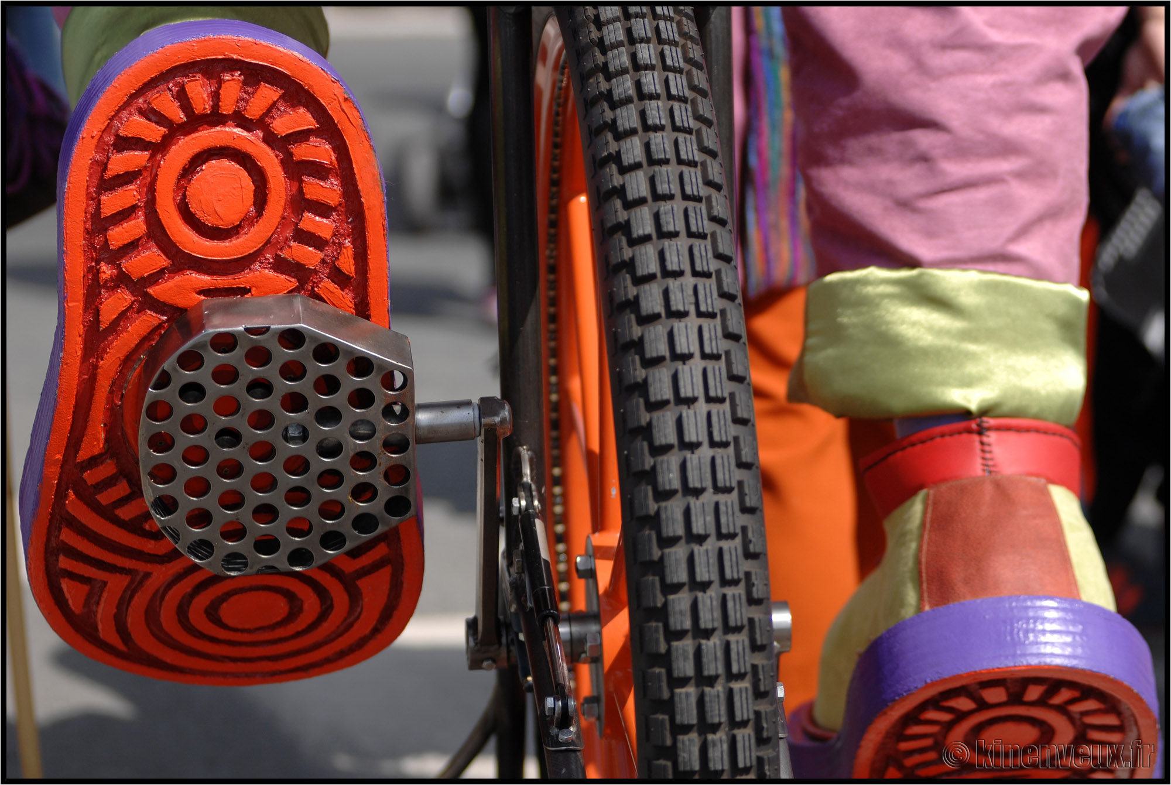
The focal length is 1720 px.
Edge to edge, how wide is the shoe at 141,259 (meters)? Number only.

0.130

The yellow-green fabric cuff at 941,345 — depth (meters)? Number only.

0.782

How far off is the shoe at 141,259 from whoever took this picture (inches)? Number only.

26.7

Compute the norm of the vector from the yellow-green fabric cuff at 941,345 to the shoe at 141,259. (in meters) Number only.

0.353

